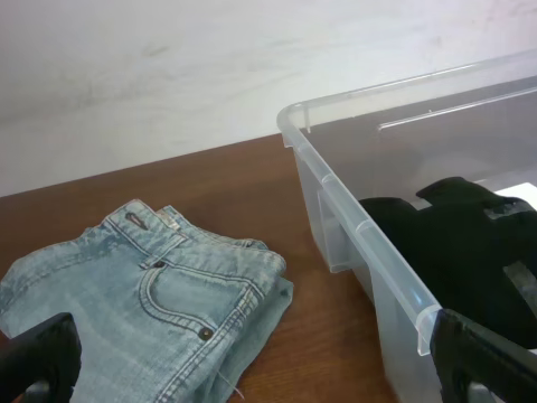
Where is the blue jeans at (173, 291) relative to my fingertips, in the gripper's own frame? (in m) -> 0.070 m to the left, 0.127 m down, 0.167 m forward.
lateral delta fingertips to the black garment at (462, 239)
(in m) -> 0.143 m to the right.
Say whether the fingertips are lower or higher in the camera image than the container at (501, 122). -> Lower.
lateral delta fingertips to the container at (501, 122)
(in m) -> 0.255 m to the right.
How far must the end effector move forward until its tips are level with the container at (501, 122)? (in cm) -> 30.7 cm.
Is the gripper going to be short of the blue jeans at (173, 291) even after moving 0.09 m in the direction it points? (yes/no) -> Yes.
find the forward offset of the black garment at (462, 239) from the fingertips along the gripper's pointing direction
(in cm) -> 14.6 cm.
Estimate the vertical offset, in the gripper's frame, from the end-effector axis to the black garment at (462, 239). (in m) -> 0.062 m down.
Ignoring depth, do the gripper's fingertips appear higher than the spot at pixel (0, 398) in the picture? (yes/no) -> Yes.
